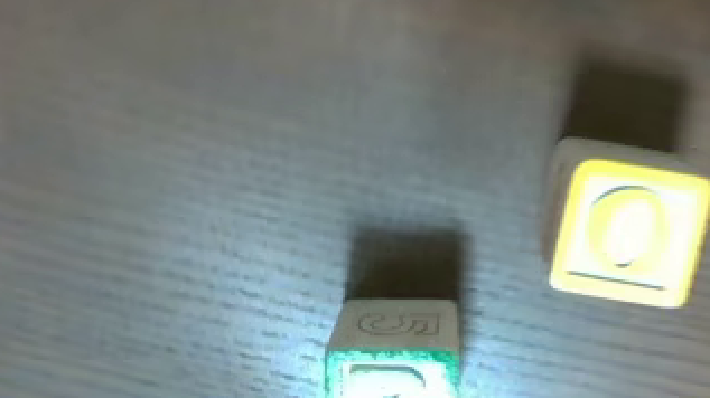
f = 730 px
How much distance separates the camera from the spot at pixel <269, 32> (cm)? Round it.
That's 18 cm.

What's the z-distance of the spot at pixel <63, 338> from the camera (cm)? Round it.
Depth: 21 cm.

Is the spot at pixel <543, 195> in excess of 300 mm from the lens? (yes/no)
No

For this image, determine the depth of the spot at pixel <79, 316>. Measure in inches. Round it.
The camera is 8 in from the spot at pixel <79, 316>.

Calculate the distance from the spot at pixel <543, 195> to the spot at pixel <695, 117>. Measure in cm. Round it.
Around 4 cm.

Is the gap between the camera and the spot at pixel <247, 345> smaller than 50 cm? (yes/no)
Yes

